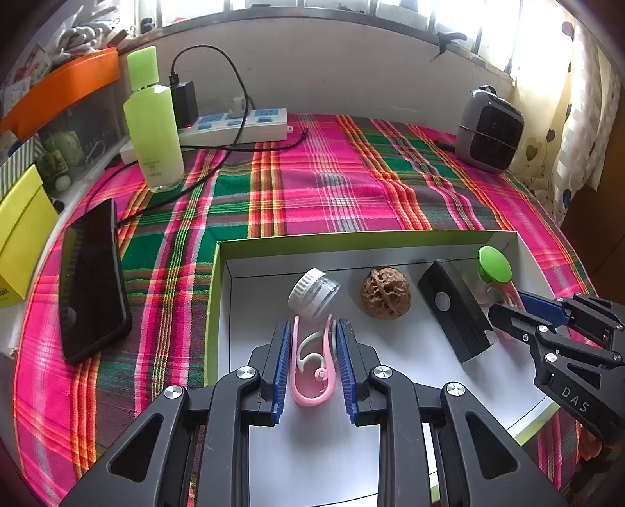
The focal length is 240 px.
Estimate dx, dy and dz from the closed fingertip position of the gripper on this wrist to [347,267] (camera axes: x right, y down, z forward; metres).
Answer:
(0.023, -0.033, 0.027)

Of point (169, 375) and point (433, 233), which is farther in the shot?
point (433, 233)

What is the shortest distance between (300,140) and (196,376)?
0.937 feet

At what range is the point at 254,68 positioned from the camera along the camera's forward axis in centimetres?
33.5

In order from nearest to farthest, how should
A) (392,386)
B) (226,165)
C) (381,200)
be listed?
1. (392,386)
2. (381,200)
3. (226,165)

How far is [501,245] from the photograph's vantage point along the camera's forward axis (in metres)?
0.170

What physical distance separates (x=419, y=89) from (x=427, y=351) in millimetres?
542

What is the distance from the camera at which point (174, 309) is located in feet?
0.448

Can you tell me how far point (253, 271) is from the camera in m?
0.147

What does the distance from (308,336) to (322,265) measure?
0.052 metres

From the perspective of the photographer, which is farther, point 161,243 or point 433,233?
point 161,243

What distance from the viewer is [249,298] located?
0.145 m

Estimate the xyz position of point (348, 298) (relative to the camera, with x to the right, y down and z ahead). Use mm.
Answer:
(22, 21, 149)

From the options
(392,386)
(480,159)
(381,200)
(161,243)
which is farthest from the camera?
(480,159)

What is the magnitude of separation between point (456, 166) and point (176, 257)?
0.377 metres

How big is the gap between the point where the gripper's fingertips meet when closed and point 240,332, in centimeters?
4.1

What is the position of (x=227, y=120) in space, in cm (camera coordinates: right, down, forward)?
(-11.7, -20.0, 27.4)

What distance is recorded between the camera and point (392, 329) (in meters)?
0.138

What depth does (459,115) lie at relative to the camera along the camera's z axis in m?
0.431

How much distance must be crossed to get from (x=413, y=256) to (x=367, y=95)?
1.418 ft

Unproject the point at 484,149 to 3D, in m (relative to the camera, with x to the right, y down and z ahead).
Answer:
(0.269, -0.181, 0.272)

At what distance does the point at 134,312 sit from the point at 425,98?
62.6 centimetres

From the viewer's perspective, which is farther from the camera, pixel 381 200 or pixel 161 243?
pixel 381 200

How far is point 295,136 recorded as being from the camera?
0.297 m

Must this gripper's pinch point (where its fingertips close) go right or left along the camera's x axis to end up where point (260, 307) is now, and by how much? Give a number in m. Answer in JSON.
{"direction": "left", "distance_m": 0.031}

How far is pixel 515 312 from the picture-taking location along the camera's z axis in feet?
0.374

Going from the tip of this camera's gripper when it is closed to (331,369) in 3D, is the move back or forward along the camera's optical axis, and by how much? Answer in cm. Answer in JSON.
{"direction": "back", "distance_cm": 2.7}
